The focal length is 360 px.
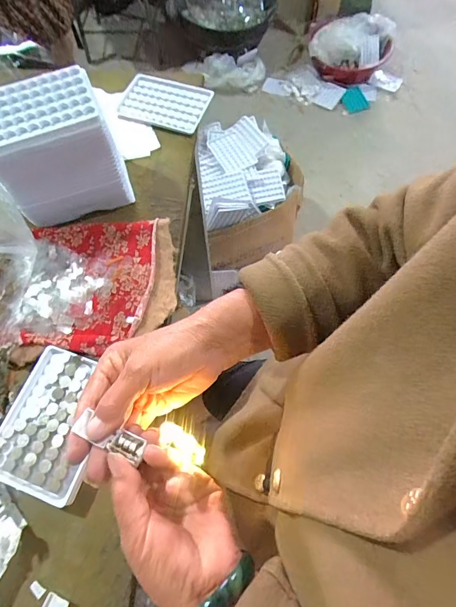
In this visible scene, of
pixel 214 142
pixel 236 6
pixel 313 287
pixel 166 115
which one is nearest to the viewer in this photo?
pixel 313 287

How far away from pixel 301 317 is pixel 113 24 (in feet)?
6.368

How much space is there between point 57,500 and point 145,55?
189.4 centimetres

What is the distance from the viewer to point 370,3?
5.554 feet

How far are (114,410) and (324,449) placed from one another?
14.7 cm

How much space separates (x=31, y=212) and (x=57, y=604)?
0.404m

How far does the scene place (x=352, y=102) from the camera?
1.495m

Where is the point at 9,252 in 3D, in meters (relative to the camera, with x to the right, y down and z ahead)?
(-0.239, -0.055, 0.397)

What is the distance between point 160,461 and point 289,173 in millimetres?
958

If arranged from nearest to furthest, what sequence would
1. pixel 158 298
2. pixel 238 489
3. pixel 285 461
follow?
pixel 285 461
pixel 238 489
pixel 158 298

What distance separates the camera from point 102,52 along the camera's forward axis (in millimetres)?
1681

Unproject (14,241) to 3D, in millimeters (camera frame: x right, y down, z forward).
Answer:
(-231, -67, 393)

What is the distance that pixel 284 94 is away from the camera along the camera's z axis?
1.528m

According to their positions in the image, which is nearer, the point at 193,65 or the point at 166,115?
the point at 166,115

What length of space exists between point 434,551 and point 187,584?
15.8 cm

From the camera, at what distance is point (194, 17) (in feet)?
4.734

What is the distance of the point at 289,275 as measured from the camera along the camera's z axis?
30.2 centimetres

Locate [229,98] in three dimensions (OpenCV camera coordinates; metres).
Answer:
(0.005, -0.892, 1.579)

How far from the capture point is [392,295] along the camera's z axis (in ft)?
0.674

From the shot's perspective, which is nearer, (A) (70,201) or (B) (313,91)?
(A) (70,201)

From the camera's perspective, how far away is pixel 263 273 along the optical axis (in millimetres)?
307

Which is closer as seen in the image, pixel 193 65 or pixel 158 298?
pixel 158 298

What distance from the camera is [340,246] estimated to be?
31.3cm
